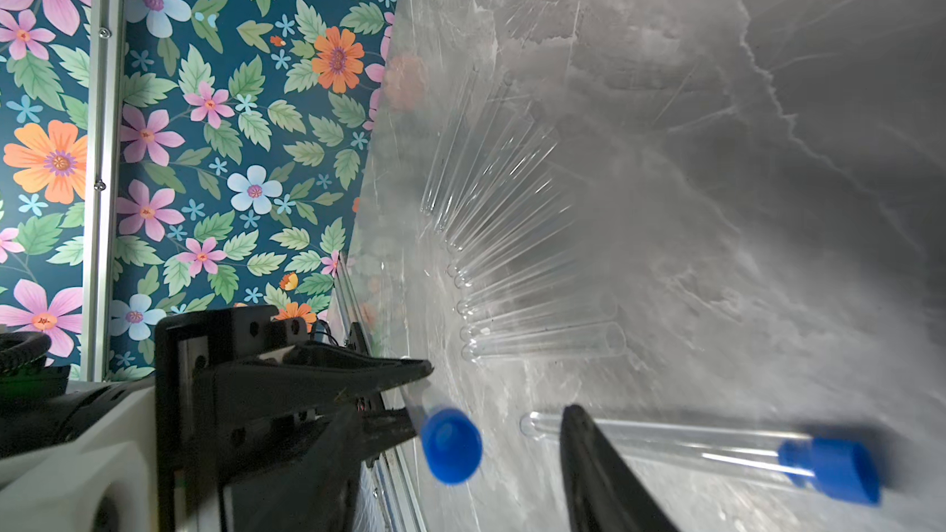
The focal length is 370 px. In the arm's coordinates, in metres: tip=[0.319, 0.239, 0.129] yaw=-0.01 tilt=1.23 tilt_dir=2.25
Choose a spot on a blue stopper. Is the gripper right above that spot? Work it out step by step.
Blue stopper: at (839, 462)
Where the gripper would land: (712, 404)
Error right in the image ≈ 0.039 m
Error up in the image ≈ -0.011 m
Image right, in the arm's axes = (cos(yaw), sin(yaw)) = (cos(-0.01), sin(-0.01)) = (1.000, -0.010)
Image up, in the arm's axes = (-sin(yaw), cos(yaw)) = (0.010, 1.000)
Move = error right × image right + error up × image up = 0.039 × (1.000, -0.010) + (-0.011) × (0.010, 1.000) = (0.039, -0.011) m
Goal = tip + move = (0.319, 0.239) + (0.039, -0.011) = (0.358, 0.228) m
Length of the move = √(0.039² + (-0.011)²) = 0.041 m
Lined up (within 0.02 m)? 0.041 ≥ 0.02, so no
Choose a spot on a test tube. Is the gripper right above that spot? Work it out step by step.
Test tube: at (787, 459)
Where the gripper would land: (712, 404)
Error right in the image ≈ 0.024 m
Error up in the image ≈ -0.013 m
Image right, in the arm's axes = (cos(yaw), sin(yaw)) = (cos(-0.01), sin(-0.01)) = (1.000, -0.010)
Image up, in the arm's axes = (-sin(yaw), cos(yaw)) = (0.010, 1.000)
Move = error right × image right + error up × image up = 0.024 × (1.000, -0.010) + (-0.013) × (0.010, 1.000) = (0.024, -0.013) m
Goal = tip + move = (0.319, 0.239) + (0.024, -0.013) = (0.343, 0.226) m
Length of the move = √(0.024² + (-0.013)²) = 0.027 m
Lined up (within 0.02 m)? 0.027 ≥ 0.02, so no
